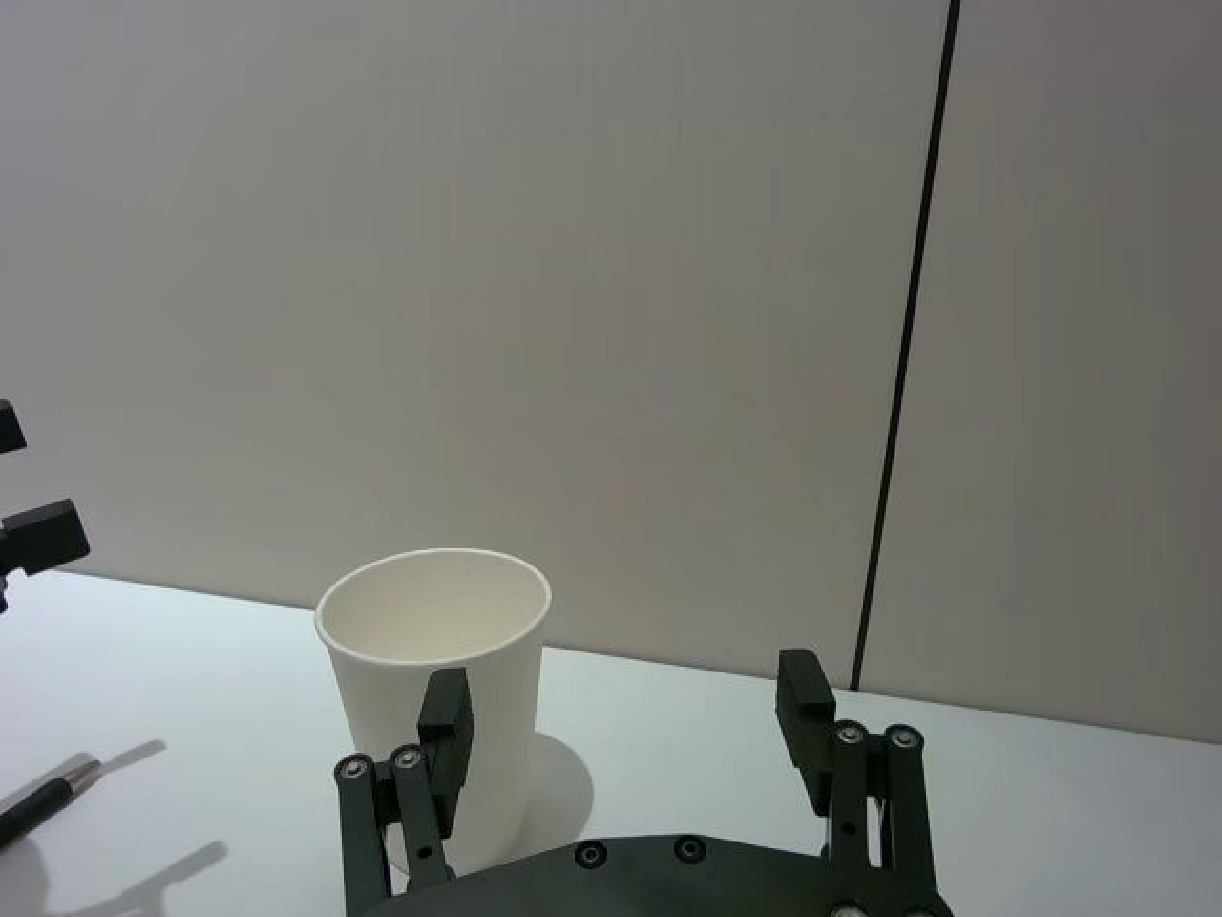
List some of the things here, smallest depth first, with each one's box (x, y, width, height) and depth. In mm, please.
1. white paper cup: [315, 548, 237, 327], 317 mm
2. black pen: [0, 758, 101, 92], 327 mm

